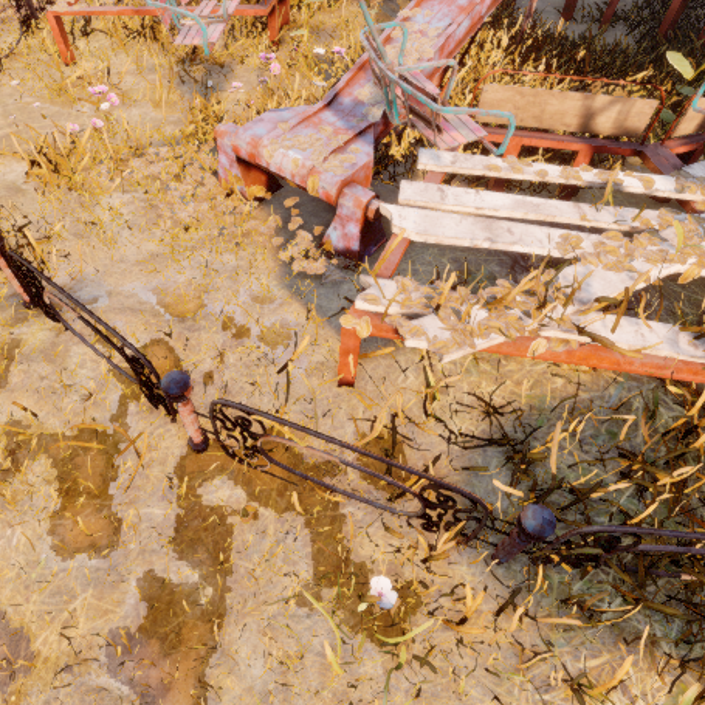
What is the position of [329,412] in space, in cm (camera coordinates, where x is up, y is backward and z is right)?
(-43, -356, -18)

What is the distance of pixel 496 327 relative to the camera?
3026 mm

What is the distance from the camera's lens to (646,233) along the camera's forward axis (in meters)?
3.66

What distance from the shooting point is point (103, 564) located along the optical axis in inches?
111

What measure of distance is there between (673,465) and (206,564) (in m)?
2.89

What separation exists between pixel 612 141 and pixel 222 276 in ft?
12.4

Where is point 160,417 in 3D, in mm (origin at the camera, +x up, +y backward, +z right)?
(-450, -3406, -1354)

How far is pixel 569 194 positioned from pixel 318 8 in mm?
5634

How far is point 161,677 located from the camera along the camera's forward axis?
2550 mm

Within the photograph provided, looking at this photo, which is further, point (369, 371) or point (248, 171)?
point (248, 171)

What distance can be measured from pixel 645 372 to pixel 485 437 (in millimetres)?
1035

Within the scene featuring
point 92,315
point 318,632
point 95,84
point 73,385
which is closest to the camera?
point 318,632

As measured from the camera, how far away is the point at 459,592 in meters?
2.84

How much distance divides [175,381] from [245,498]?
0.95 metres

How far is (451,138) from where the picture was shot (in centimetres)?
337

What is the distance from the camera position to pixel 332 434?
11.3 feet

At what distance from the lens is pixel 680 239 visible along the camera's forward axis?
3.49 metres

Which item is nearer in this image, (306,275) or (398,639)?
(398,639)

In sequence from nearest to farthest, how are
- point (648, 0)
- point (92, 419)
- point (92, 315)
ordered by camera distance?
point (92, 315)
point (92, 419)
point (648, 0)

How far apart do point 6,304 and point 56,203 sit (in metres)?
1.43

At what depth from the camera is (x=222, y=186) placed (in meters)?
4.91

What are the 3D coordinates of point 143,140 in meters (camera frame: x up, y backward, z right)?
(2.42, -5.44, -2.39)

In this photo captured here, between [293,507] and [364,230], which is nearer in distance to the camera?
[293,507]
